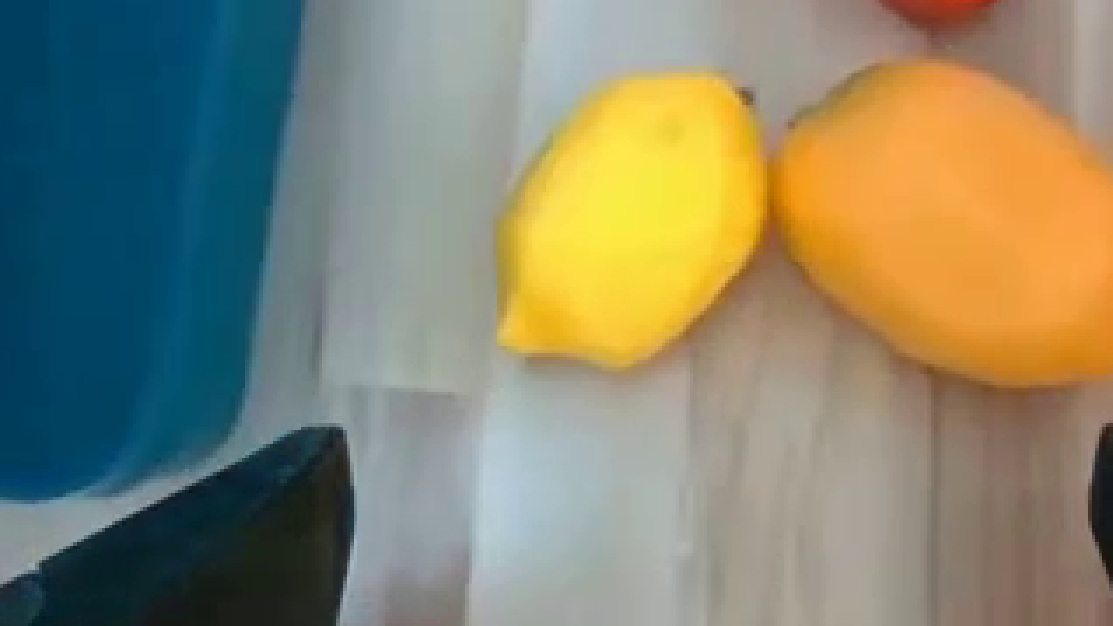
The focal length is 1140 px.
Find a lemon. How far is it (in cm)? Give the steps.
Pixel: (635, 208)
Edge pixels: (628, 365), (638, 79)
Size in pixels = sqrt((638 - 628)^2 + (365 - 79)^2) = 286 px
Real size: about 5.6 cm
Depth = focal length * real size / size in pixels = 1140 * 5.6 / 286 = 22.3 cm
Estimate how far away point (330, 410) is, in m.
0.248
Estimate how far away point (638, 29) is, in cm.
26.9
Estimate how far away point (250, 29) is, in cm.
21.5
